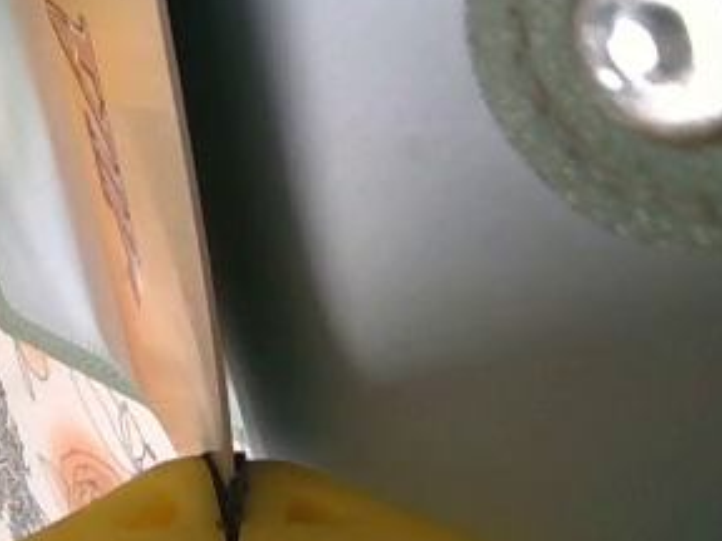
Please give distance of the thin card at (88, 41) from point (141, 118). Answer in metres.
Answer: 0.011 metres
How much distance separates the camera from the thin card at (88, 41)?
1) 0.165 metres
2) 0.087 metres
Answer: 2)
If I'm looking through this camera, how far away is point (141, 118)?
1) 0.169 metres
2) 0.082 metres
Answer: 2)
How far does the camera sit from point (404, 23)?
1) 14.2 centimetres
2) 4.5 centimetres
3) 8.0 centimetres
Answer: 3)
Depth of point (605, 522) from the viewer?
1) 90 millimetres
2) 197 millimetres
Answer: 1)
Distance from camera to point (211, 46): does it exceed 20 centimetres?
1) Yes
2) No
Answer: 2)
